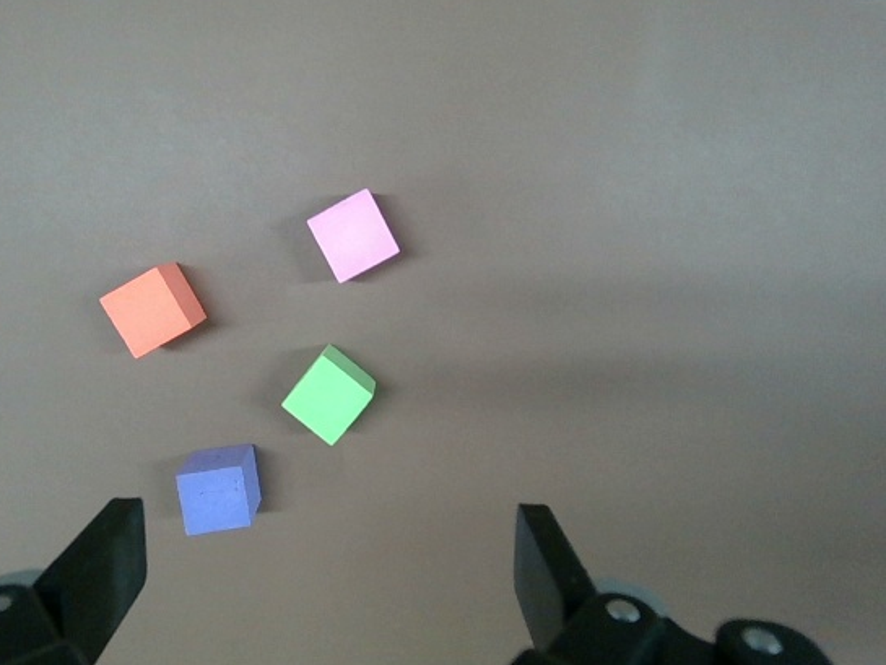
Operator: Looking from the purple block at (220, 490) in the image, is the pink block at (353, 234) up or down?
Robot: Up
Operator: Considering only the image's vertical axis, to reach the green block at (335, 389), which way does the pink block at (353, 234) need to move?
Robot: Down
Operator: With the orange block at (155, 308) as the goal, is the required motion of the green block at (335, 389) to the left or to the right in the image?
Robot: Left
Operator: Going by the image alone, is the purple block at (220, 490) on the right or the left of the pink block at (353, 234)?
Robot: Left
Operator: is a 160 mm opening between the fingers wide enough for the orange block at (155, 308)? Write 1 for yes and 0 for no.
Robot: 1
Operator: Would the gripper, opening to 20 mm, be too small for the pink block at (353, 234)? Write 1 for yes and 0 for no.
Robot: 1
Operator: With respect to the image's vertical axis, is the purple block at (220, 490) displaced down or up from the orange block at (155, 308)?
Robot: Down
